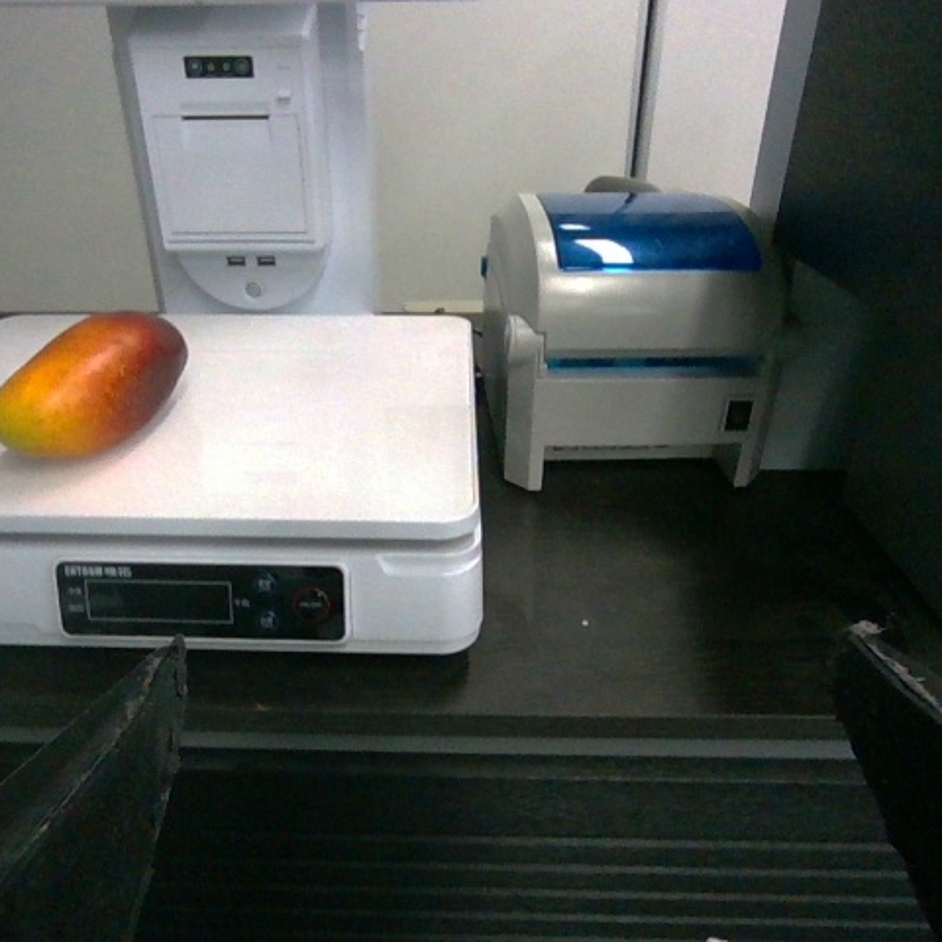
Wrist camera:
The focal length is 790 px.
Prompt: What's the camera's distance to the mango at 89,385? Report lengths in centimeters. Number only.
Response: 37.2

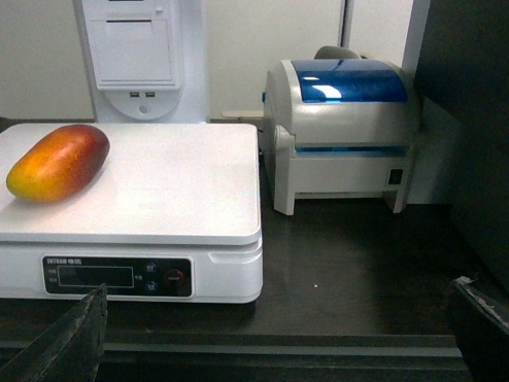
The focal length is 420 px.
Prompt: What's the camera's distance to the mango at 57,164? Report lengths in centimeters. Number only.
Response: 37.6

